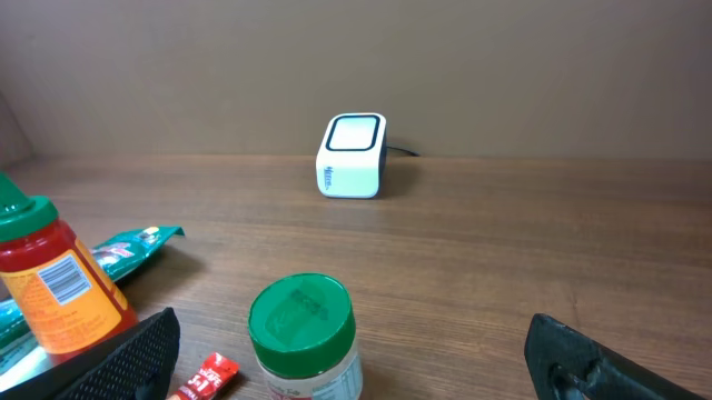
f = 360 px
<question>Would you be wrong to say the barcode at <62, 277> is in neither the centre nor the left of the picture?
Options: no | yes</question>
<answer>yes</answer>
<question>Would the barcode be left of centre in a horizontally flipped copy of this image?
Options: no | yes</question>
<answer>no</answer>
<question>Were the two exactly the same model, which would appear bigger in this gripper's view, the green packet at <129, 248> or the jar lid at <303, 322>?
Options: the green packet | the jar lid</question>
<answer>the jar lid</answer>
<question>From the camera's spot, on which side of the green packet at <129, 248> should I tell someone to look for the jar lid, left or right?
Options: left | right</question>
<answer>right</answer>
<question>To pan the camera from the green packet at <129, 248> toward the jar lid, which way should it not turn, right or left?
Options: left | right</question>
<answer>left</answer>
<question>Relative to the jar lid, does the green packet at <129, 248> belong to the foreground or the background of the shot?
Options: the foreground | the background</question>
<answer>the background</answer>
